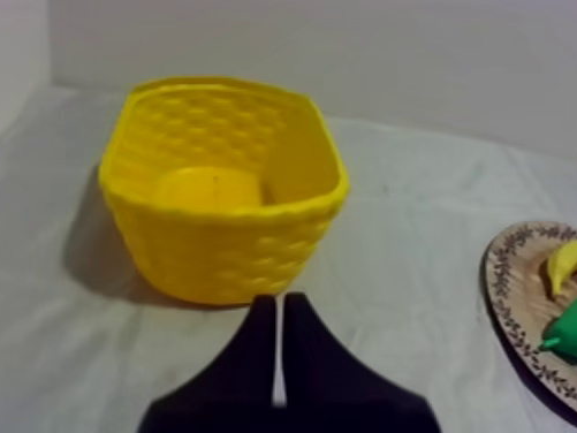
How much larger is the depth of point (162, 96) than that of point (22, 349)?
6.1 inches

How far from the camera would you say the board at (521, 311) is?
16.1 inches

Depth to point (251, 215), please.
11.5 inches

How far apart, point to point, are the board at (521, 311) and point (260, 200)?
12.1 inches

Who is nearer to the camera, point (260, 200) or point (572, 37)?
Point (260, 200)

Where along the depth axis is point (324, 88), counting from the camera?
26.8 inches

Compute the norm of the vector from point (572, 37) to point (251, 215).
27.4 inches

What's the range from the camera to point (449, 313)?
15.9 inches

